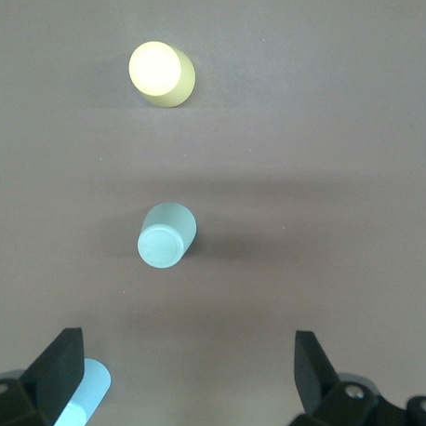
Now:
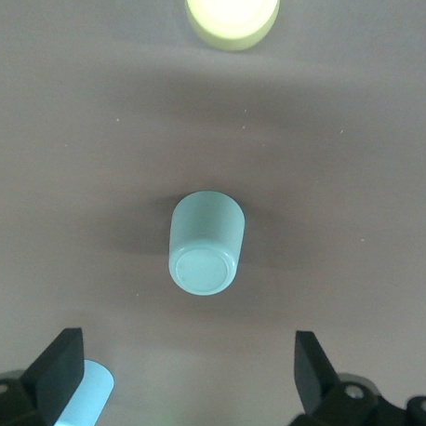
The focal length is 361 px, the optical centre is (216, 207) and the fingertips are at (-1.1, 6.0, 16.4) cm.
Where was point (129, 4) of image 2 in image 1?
[103, 85]
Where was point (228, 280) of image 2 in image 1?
[179, 254]
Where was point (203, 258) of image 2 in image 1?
[159, 238]
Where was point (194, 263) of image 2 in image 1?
[154, 243]
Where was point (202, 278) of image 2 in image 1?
[161, 254]
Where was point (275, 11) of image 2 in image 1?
[186, 78]
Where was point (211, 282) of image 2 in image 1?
[168, 256]
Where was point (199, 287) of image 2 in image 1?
[160, 261]
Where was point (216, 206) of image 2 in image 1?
[169, 208]
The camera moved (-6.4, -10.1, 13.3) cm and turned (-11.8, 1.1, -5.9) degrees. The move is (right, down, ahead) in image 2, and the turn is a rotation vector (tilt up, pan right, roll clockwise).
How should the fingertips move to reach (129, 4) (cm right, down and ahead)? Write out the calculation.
Same point in image 1: (103, 85)
Lens distortion: small
Without the rotation = (103, 85) rotated by (11.8, -1.1, 5.9) degrees = (102, -20)
Shift in x = 102 - 129 = -27 px
Pixels from centre = 102 - 216 = -114 px
Depth = (focal length * move right - pixels from centre * move ahead) / shift = (361 * (-6.4) - (-114) * 13.3) / (-27) = (-2310.4 - (-1516.2)) / (-27) = -794.2 / (-27) = 29.4 cm
Right of the camera ~ -7.1 cm
Down from the camera ~ -16.8 cm
From the fingertips = (right, down, depth) - fingertips = (-7.1, -16.8, 29.4) - (-1.1, 6.0, 16.4) = (-6.0, -22.8, 13.0) cm
Between the fingers? no
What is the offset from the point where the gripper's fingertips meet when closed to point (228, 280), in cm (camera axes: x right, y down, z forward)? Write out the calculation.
Same point in image 1: (179, 254)
Lens distortion: small
Without the rotation = (179, 254) rotated by (11.8, -1.1, 5.9) degrees = (171, 175)
Shift in y = 175 - 280 = -105 px
Pixels from centre = 175 - 207 = -32 px
Depth = (focal length * move down - pixels from centre * move ahead) / shift = (361 * (-10.1) - (-32) * 13.3) / (-105) = (-3646.1 - (-425.6)) / (-105) = -3220.5 / (-105) = 30.7 cm
Right of the camera = (x - centre x) * depth / focal length = (228 - 216) * 30.7 / 361 = 1.0 cm
Down from the camera = (y - centre y) * depth / focal length = (280 - 207) * 30.7 / 361 = 6.2 cm
From the fingertips = (right, down, depth) - fingertips = (1.0, 6.2, 30.7) - (-1.1, 6.0, 16.4) = (2.1, 0.2, 14.3) cm
Between the fingers? no
